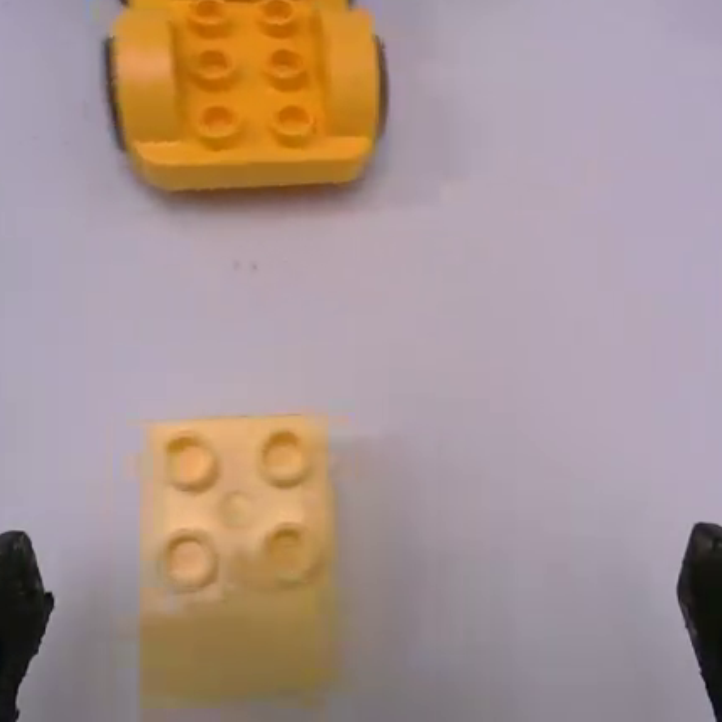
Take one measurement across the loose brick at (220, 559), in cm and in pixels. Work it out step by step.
True span ≈ 3.1 cm
Edges: (142, 562), (334, 557)
Span in the image = √((334 − 142)² + (562 − 557)²) = 192 px
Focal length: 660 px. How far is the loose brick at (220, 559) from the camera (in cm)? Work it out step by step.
Distance from the camera = focal length × true span / span in the image = 660 × 3.1 / 192 = 10.7 cm
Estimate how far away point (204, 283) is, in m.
0.149
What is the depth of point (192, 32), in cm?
14.9
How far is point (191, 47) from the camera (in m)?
0.147
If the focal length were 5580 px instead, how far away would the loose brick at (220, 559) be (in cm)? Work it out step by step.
Distance from the camera = focal length × true span / span in the image = 5580 × 3.1 / 192 = 90.1 cm
